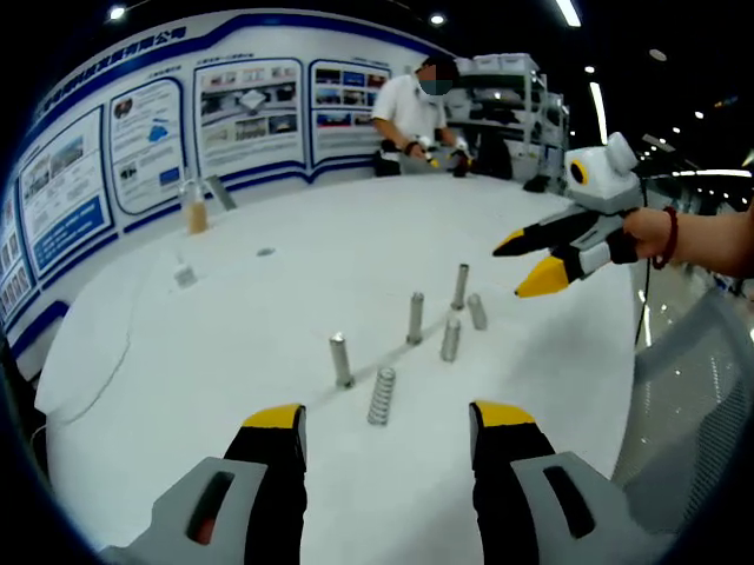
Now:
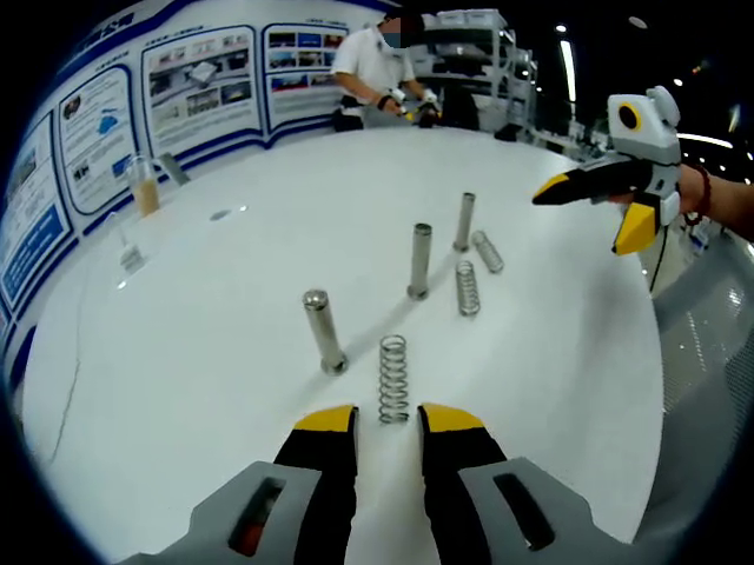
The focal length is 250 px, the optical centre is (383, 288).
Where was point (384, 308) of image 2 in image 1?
[387, 349]
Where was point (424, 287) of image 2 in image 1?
[419, 337]
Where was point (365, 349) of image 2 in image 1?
[368, 375]
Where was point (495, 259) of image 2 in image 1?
[481, 318]
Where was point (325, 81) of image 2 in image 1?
[368, 121]
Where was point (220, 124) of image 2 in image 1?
[267, 152]
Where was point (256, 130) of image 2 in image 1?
[300, 163]
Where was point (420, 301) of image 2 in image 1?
[414, 347]
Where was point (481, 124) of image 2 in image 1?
[514, 172]
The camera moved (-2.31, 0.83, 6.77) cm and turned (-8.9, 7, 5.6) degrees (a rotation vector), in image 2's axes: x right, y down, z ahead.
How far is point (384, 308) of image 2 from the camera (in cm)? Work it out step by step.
Same point in image 1: (387, 349)
Lens distortion: small
Corrected for the turn = (387, 349) rotated by (8.9, -7, -5.6) degrees = (361, 310)
Shift in x = 361 - 384 = -23 px
Pixels from centre = 361 - 383 = -22 px
Depth = (focal length × move right - pixels from centre × move ahead) / shift = (250 × (-2.31) - (-22) × 6.77) / (-23) = (-577.5 - (-148.94)) / (-23) = -428.56 / (-23) = 18.6 cm
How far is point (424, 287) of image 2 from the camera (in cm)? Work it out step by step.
Same point in image 1: (419, 337)
Lens distortion: small
Corrected for the turn = (419, 337) rotated by (8.9, -7, -5.6) degrees = (390, 295)
Shift in x = 390 - 424 = -34 px
Pixels from centre = 390 - 383 = 7 px
Depth = (focal length × move right - pixels from centre × move ahead) / shift = (250 × (-2.31) - 7 × 6.77) / (-34) = (-577.5 - 47.39) / (-34) = -624.89 / (-34) = 18.4 cm
